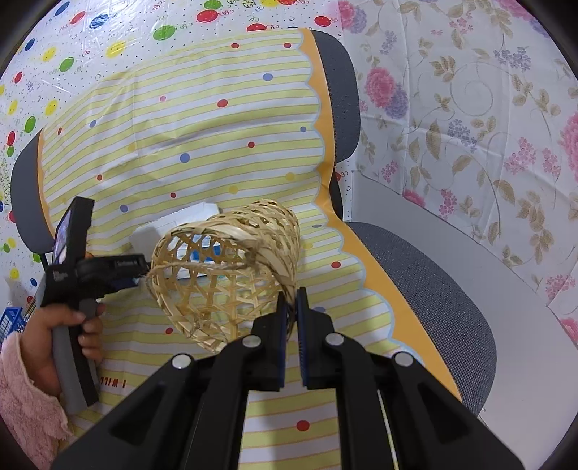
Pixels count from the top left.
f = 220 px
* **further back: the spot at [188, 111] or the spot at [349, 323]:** the spot at [188, 111]
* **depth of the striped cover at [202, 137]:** 27.9 centimetres
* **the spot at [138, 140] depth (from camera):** 25.0 centimetres
